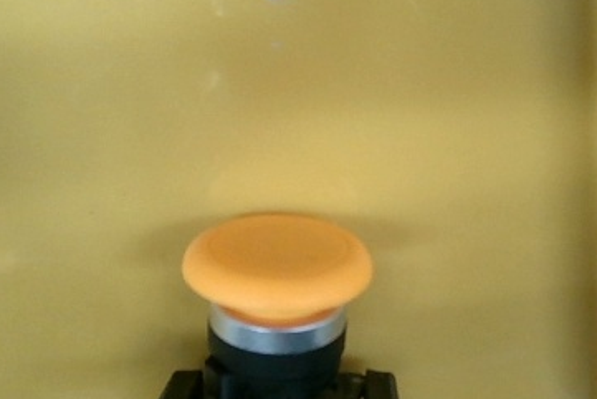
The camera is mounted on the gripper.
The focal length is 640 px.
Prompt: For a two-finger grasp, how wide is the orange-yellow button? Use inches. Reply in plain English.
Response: 1.5 inches

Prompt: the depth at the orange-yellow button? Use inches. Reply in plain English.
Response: The depth is 5.1 inches.

